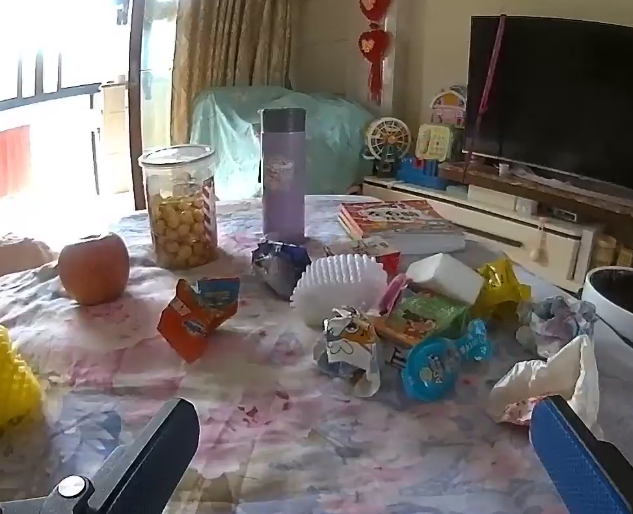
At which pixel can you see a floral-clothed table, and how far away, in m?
[296, 490], 0.249 m

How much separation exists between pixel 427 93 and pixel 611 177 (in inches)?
44.20

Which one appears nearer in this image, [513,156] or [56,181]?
[513,156]

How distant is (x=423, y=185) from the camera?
190.5cm

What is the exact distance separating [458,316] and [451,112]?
1.837 metres

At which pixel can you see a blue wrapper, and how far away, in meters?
[442, 360], 0.344 meters

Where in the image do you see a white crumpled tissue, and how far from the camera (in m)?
(550, 380), 0.273 m

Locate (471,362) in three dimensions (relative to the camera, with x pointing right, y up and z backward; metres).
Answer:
(0.150, -0.102, -0.364)

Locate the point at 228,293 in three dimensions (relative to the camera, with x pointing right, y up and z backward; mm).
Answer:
(-98, -39, -439)

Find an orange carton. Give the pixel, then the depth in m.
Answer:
(195, 311), 0.418 m

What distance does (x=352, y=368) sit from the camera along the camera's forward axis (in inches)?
13.63

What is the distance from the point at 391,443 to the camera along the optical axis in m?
0.282

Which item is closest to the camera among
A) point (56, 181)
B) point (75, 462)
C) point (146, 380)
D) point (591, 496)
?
point (591, 496)

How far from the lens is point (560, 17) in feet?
4.622

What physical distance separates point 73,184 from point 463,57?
10.261 feet

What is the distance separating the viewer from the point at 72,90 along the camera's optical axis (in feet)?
9.032

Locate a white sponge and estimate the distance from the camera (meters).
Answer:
(445,277), 0.404 meters

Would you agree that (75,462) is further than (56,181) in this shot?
No

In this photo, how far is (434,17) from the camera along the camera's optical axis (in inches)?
74.77

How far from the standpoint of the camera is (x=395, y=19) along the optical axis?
1961 millimetres

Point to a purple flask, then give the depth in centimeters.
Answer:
[283,175], 63.1 centimeters

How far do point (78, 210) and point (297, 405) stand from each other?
11.098 ft

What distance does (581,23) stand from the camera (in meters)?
1.209
